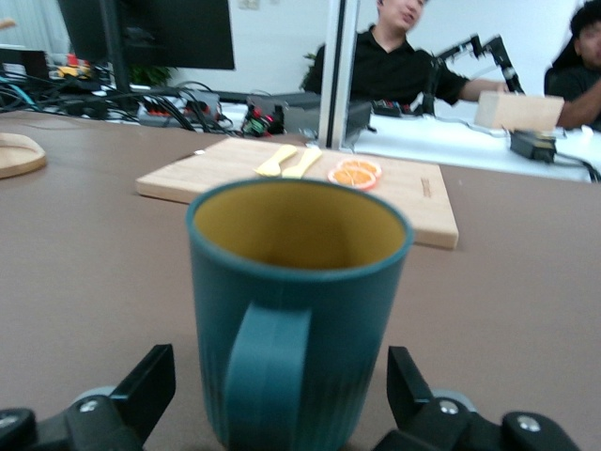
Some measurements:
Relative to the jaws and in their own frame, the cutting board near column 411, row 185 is 0.138 meters right, 0.091 meters up and 0.277 meters forward.
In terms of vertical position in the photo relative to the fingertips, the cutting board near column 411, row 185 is further up.
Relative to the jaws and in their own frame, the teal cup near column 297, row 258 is 0.007 meters right, 0.046 meters up and 0.021 meters forward.
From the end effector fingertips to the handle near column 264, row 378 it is 0.076 meters.
